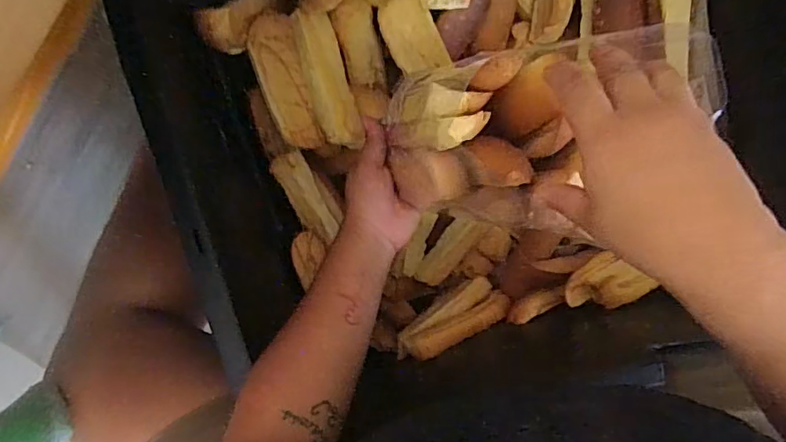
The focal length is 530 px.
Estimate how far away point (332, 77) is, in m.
0.486
